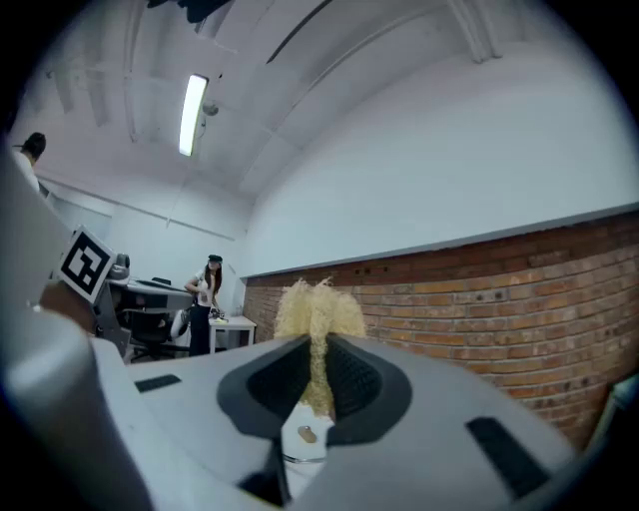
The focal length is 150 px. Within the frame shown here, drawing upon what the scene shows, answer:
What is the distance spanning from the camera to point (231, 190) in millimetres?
2703

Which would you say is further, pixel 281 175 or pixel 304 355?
pixel 281 175

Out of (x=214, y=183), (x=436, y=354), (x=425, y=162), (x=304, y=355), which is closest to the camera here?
(x=304, y=355)

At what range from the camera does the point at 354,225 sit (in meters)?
0.852

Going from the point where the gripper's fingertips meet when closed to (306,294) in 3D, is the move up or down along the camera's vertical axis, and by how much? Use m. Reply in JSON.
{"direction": "up", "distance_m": 0.023}

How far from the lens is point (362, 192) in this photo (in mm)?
860

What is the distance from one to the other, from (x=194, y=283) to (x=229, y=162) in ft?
6.551

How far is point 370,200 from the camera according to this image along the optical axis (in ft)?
2.639

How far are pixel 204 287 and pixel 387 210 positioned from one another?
226.0 cm

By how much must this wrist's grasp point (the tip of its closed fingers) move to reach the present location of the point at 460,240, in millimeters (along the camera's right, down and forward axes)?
(560, -127, 362)

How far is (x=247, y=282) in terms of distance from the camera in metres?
2.492

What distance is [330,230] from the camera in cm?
99.8

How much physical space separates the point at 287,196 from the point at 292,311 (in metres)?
1.824

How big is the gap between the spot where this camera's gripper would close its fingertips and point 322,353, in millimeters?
21

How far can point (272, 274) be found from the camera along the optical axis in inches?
71.12

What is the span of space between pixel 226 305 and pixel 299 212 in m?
2.127

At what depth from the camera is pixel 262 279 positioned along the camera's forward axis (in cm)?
200.9

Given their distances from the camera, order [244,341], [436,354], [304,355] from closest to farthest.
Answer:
[304,355], [436,354], [244,341]

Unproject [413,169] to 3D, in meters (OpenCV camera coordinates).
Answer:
(0.473, -0.453, 0.630)

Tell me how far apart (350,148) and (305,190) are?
0.580 m

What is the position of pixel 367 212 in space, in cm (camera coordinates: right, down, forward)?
(26.5, -26.0, 80.3)

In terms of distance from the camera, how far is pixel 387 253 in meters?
0.692

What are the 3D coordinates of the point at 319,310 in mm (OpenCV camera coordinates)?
(0, 40, 112)

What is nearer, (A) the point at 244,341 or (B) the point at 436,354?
(B) the point at 436,354

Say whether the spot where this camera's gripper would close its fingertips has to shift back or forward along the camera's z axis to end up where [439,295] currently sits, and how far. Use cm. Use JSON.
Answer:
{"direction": "forward", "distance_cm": 46.3}

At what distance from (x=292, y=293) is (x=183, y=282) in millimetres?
2861

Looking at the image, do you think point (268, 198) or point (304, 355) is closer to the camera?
point (304, 355)
